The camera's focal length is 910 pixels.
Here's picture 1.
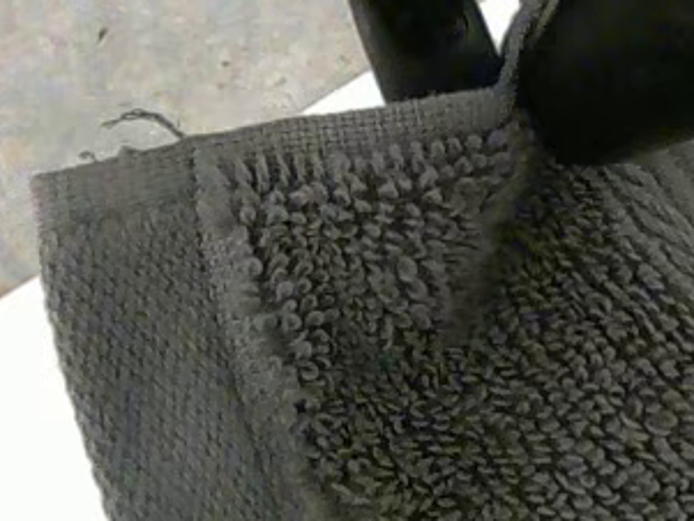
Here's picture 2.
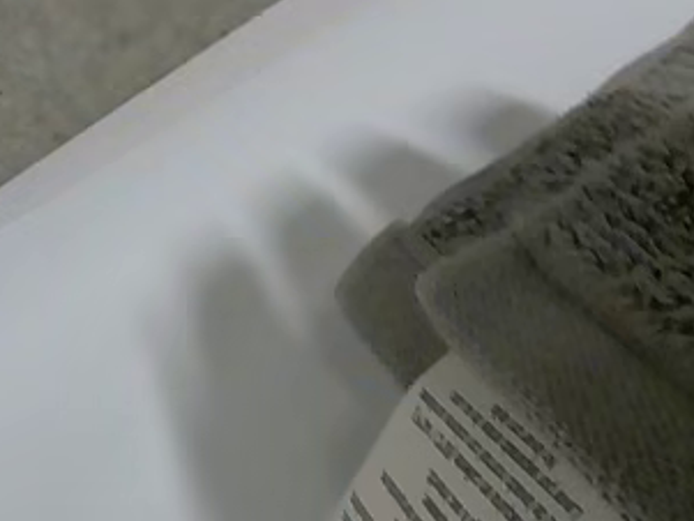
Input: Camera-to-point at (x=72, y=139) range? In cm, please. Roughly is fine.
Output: 52
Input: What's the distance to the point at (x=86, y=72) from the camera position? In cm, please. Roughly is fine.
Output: 52
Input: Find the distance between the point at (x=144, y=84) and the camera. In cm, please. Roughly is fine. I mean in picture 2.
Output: 53
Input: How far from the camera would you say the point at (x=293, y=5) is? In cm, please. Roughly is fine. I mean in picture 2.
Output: 49
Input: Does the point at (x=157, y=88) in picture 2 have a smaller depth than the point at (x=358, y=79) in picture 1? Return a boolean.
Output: True
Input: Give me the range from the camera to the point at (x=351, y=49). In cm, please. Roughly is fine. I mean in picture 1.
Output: 59
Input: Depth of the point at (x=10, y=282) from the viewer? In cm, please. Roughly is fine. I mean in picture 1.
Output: 55
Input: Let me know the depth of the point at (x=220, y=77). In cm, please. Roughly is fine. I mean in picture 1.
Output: 57
